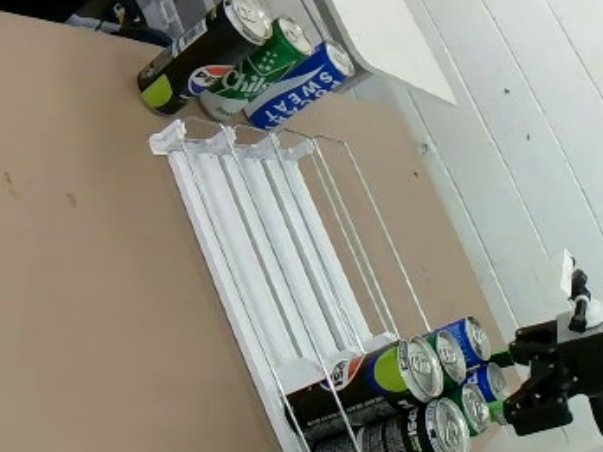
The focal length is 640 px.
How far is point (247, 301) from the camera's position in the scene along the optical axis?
59.0 cm

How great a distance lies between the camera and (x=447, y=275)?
3.351ft

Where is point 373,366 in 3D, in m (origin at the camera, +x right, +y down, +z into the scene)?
(0.057, 0.112, 0.500)

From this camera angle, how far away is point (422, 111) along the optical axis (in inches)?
83.11

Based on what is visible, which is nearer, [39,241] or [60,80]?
[39,241]

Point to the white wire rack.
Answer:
(264, 213)

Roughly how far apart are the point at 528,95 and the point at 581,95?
17.2 cm

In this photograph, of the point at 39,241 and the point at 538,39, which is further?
the point at 538,39

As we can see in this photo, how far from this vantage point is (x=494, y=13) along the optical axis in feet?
6.416

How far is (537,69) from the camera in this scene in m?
1.886

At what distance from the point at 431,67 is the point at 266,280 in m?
1.188

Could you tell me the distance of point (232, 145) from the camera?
0.669 m

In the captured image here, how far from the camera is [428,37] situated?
2.090 metres

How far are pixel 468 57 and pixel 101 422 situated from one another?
187.5 centimetres

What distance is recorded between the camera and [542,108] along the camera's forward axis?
1.878 metres

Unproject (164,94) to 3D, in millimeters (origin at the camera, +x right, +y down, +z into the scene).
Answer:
(-133, -127, 598)

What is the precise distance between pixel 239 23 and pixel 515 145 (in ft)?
5.135

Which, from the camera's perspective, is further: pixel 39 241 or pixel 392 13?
pixel 392 13
